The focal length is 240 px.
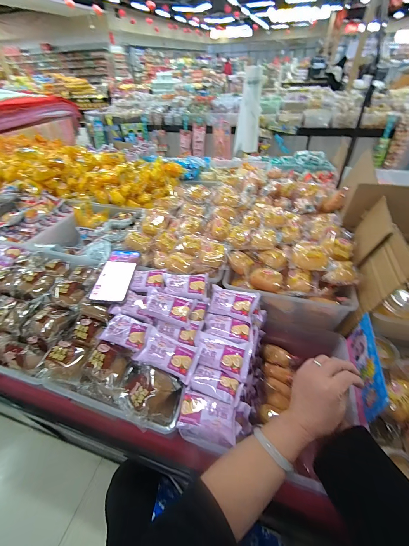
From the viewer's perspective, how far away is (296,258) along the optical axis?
0.548 metres

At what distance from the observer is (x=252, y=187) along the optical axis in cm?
82.9

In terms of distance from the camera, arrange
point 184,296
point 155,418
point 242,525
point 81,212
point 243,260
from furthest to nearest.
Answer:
1. point 81,212
2. point 243,260
3. point 184,296
4. point 155,418
5. point 242,525

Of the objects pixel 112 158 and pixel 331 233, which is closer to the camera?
pixel 331 233

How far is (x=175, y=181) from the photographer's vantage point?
95.5 cm

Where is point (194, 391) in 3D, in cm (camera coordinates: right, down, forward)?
(-1.7, 20.8, 41.6)

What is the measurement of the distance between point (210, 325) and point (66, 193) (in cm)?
80.9

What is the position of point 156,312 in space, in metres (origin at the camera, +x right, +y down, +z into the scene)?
(-0.094, 0.079, 0.468)

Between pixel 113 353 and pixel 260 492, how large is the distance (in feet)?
1.039

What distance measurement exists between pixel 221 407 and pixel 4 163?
1.331 meters

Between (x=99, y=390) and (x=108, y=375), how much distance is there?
3.6 cm

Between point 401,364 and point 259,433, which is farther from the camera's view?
point 401,364

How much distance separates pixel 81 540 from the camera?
32.01 inches

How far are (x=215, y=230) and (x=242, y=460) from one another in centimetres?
49.7

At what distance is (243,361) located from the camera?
1.400 ft

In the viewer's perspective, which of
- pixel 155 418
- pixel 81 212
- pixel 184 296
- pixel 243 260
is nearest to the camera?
pixel 155 418

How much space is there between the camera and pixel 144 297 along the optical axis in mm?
516

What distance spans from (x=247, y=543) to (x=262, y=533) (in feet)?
0.136

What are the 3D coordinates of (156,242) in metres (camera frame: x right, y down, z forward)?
(-0.134, -0.084, 0.663)

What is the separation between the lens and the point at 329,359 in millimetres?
391

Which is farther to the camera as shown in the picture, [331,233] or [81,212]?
[81,212]

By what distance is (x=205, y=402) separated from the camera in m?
0.399

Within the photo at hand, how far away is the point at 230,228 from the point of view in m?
0.646
